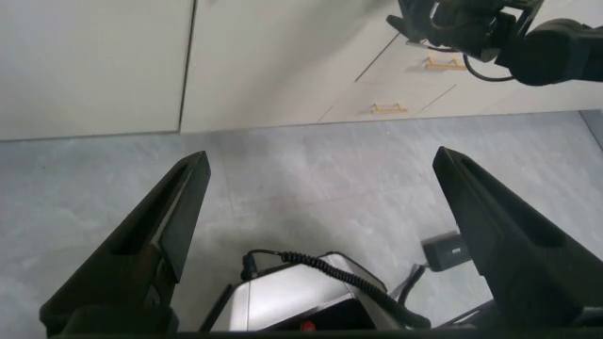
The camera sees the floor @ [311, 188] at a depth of 0.962 m.
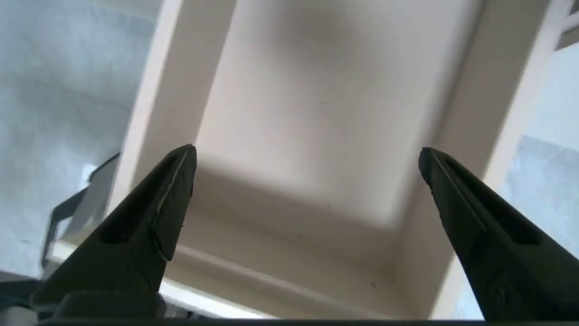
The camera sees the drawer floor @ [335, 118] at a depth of 0.409 m.
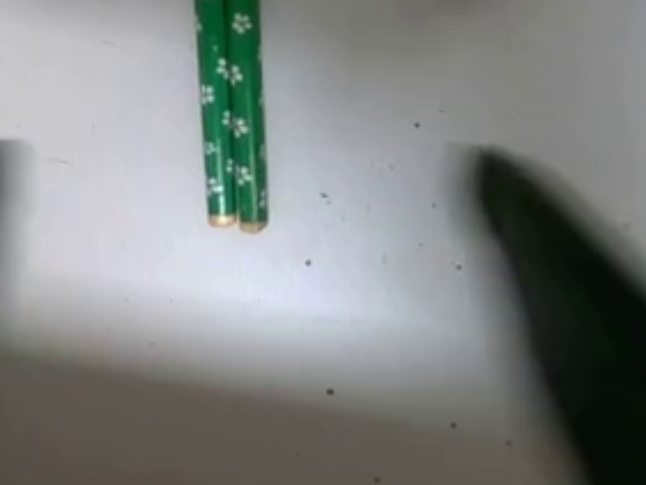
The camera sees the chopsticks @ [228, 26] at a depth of 0.158 m.
